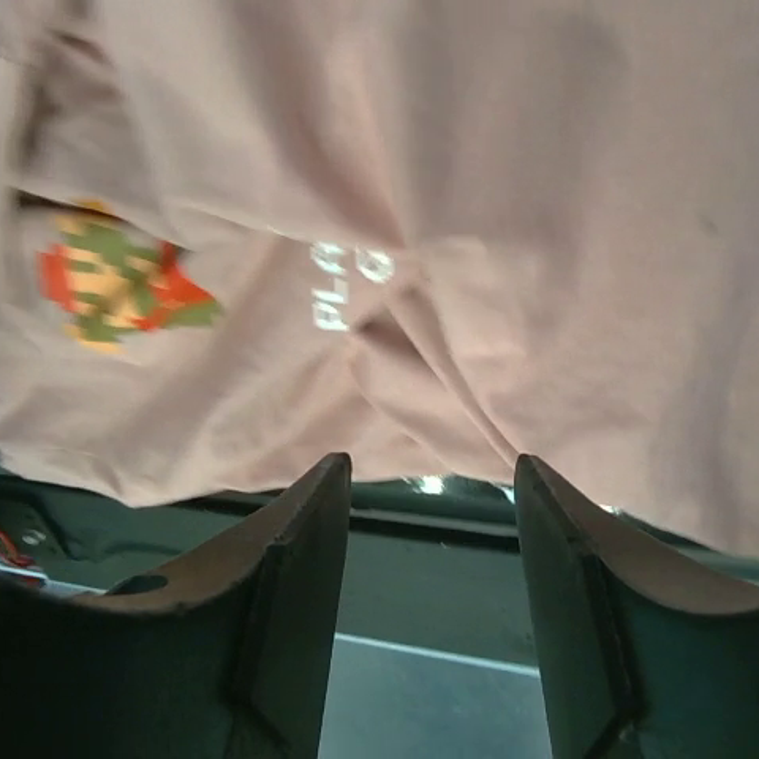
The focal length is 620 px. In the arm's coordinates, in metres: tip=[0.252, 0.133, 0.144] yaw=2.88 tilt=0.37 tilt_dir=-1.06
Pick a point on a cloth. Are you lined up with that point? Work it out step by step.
Cloth: pixel (615, 237)
Spot straight below the gripper: (507, 281)
Offset right in the picture ≈ 0.036 m
Offset up in the picture ≈ 0.015 m
Picture right, in the arm's axes = (cos(yaw), sin(yaw)) = (cos(2.88), sin(2.88)) = (-0.966, 0.259)
Picture up, in the arm's axes = (-sin(yaw), cos(yaw)) = (-0.259, -0.966)
Move = offset right × picture right + offset up × picture up = 0.036 × (-0.966, 0.259) + 0.015 × (-0.259, -0.966) = (-0.039, -0.005) m
Goal = tip + move = (0.252, 0.133) + (-0.039, -0.005) = (0.213, 0.128) m
Distance to move = √((-0.039)² + (-0.005)²) = 0.039 m
Lined up (within 0.02 m)? 0.039 ≥ 0.02, so no
